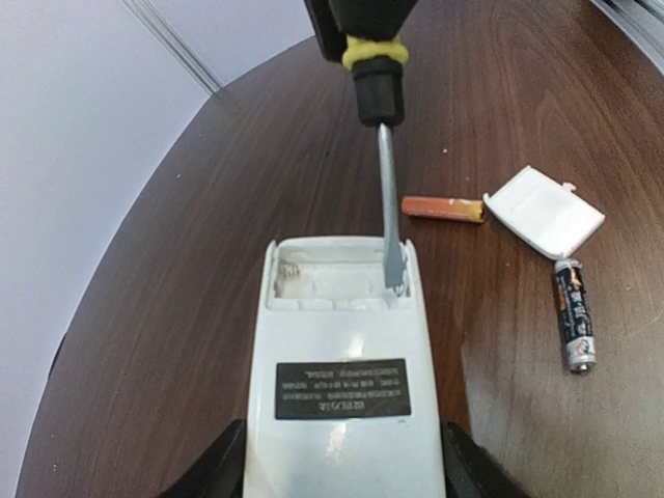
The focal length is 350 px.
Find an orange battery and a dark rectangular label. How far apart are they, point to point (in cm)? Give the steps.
Orange battery: pixel (460, 210), depth ~ 15.7 cm
Dark rectangular label: pixel (344, 389), depth ~ 9.1 cm
Difference across the image ~ 8.0 cm
Depth difference = 15.7 - 9.1 = 6.6 cm
Straight-line distance = sqrt(difference across the image**2 + depth difference**2) = sqrt(8.0**2 + 6.6**2) = 10.4 cm
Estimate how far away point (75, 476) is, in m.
0.218
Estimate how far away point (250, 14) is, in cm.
56.7
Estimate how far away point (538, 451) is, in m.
0.092
